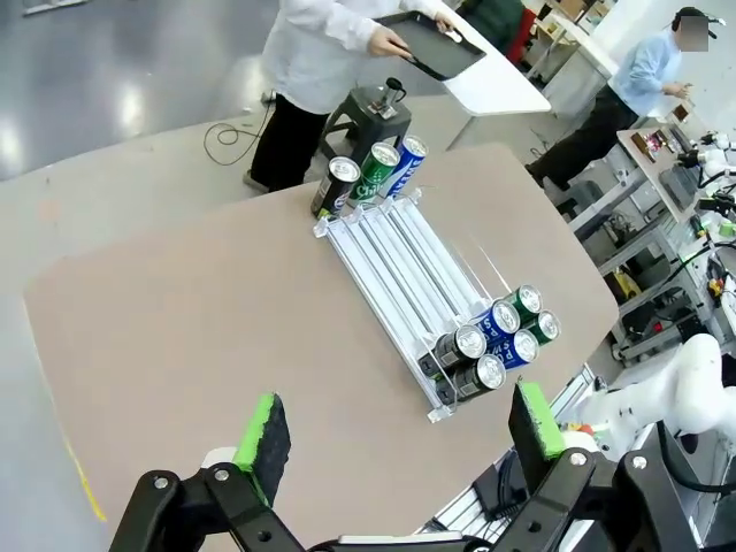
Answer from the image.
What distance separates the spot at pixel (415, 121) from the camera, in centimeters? Approximately 253.9 centimeters
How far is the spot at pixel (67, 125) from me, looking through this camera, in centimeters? Approximately 150.1 centimeters
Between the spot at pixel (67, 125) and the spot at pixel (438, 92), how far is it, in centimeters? Approximately 244.9 centimeters
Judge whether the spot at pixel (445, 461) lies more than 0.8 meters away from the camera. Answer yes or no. No
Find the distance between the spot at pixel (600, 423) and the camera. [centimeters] Approximately 88.3 centimeters
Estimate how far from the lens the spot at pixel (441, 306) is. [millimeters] Approximately 736 millimeters
